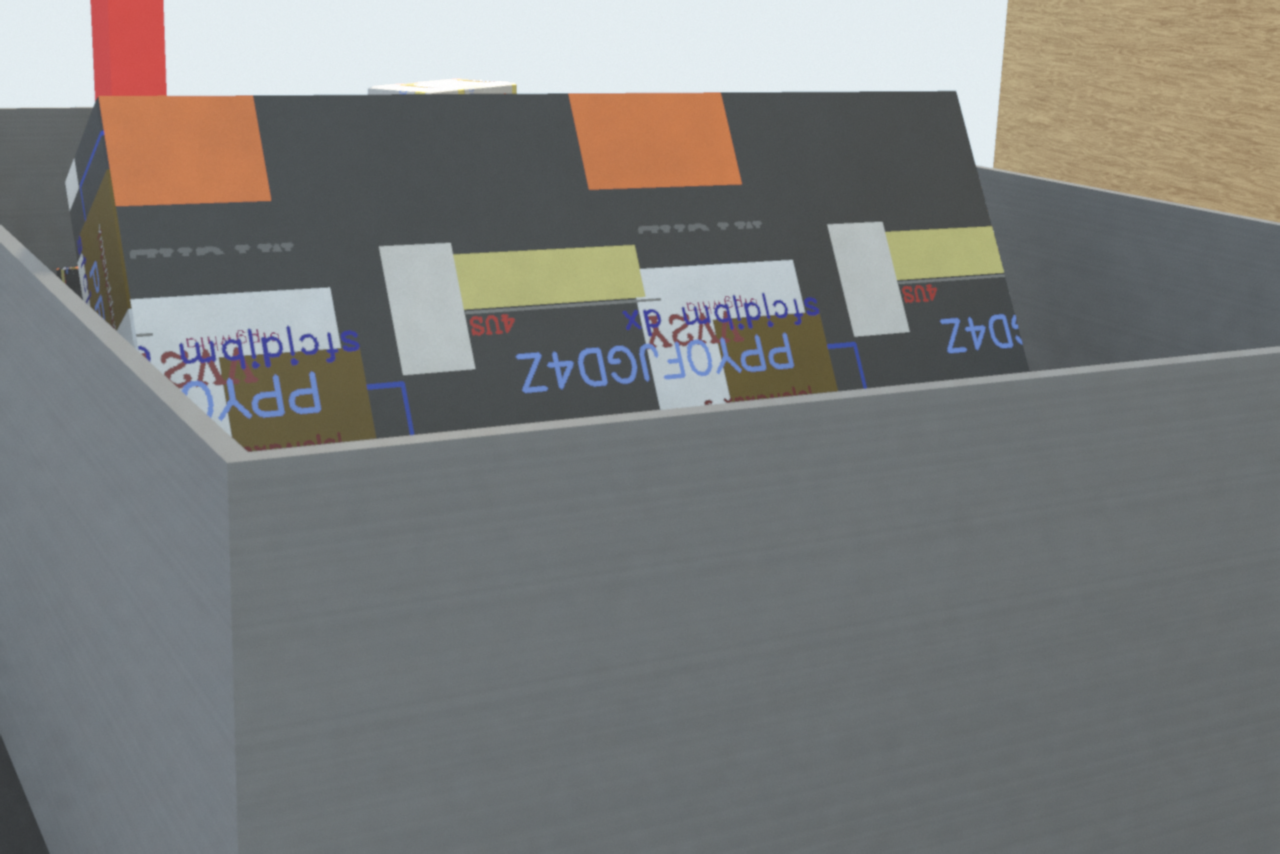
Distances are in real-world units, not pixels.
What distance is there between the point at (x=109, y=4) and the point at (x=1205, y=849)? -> 314.3 cm.
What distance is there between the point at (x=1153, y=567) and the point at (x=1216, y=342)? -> 25.2 cm.
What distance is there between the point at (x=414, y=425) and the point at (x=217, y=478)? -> 22.1 cm.
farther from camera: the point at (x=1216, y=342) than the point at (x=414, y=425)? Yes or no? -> Yes.
